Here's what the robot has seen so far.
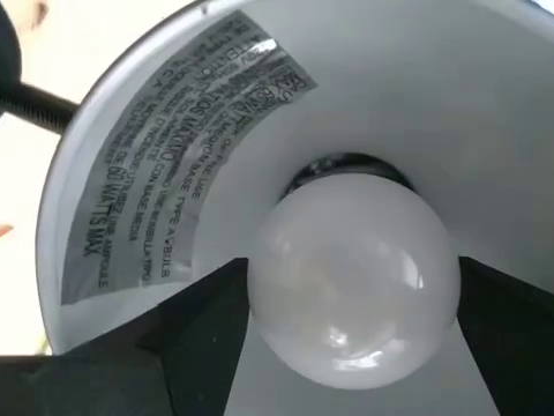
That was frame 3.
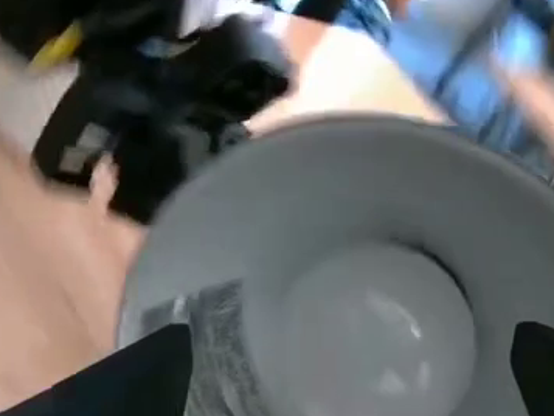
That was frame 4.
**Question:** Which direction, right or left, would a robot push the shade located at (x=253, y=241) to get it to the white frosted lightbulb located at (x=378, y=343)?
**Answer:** Right.

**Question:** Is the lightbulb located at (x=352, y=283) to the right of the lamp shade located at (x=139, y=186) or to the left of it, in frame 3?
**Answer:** Right.

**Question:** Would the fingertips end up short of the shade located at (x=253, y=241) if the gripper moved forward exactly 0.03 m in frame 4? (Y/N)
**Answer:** Y.

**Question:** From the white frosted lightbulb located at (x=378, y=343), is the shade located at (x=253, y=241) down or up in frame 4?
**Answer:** Up.

